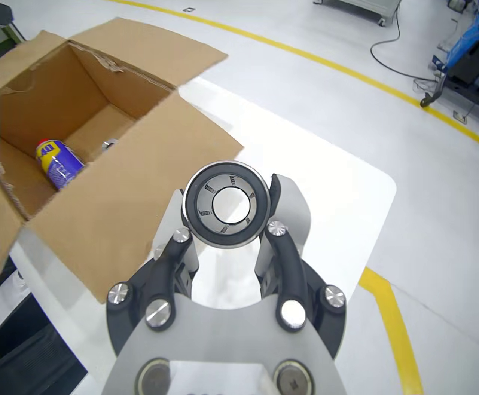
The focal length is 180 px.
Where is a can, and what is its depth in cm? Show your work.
Position in the image: (58, 162)
Edges: (43, 171), (69, 148)
Size in the image = √((69 − 43)² + (171 − 148)²) = 35 px
Real size ≈ 6.0 cm
Distance from the camera = focal length × real size / size in the image = 180 × 6.0 / 35 = 30.9 cm
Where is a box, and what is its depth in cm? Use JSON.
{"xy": [112, 179], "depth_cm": 19.6}
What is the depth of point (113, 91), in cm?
36.6
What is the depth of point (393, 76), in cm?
142.2
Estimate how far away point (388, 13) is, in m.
1.653
